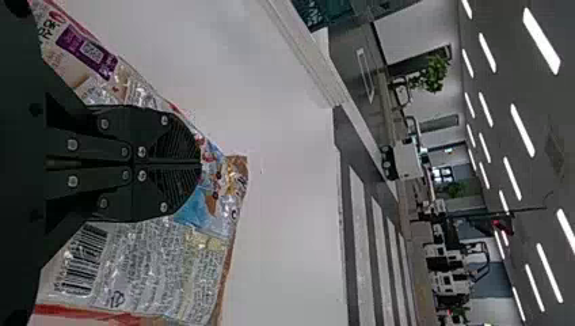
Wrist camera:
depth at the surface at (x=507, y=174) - 27.2 feet
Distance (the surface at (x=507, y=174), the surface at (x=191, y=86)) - 33.3 feet
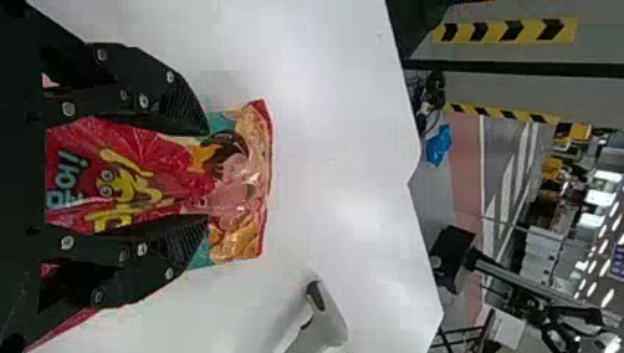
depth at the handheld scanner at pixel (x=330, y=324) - 1.5 feet
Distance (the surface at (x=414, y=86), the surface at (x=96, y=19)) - 7.2 feet
